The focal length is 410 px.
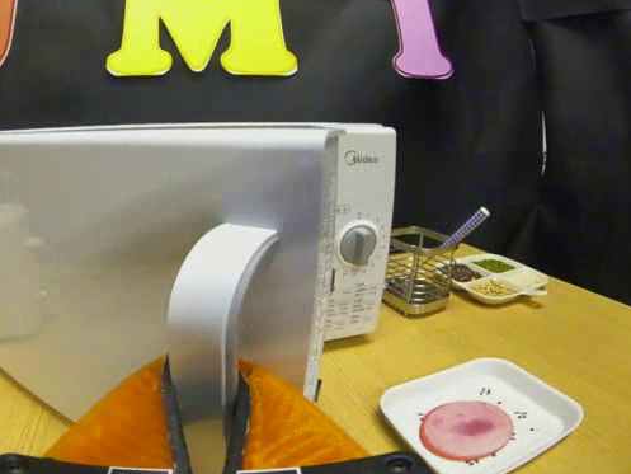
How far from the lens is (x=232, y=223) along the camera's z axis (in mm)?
127

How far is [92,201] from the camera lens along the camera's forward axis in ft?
0.462

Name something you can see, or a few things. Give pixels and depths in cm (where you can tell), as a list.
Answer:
- wooden table (627, 346)
- wire basket (419, 271)
- microwave (356, 233): 35.3 cm

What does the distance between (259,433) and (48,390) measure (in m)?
0.202

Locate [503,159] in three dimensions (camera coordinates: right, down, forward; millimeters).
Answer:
(469, -192, 904)

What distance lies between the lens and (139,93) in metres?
0.572

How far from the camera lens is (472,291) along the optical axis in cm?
51.9

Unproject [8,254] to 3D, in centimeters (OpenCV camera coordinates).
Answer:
(-16.5, 1.7, 17.6)

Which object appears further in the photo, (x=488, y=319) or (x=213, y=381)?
(x=488, y=319)

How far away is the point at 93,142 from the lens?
0.439 ft

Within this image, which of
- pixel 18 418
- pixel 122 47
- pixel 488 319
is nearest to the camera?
pixel 18 418

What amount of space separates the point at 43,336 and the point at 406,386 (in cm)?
27.4

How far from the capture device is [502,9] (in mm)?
840

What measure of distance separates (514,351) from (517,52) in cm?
88.4

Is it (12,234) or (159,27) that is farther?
(159,27)

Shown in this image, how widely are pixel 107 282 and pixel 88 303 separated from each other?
22 mm

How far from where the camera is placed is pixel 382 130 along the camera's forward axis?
1.121ft

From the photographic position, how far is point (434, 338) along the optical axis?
42.2 cm
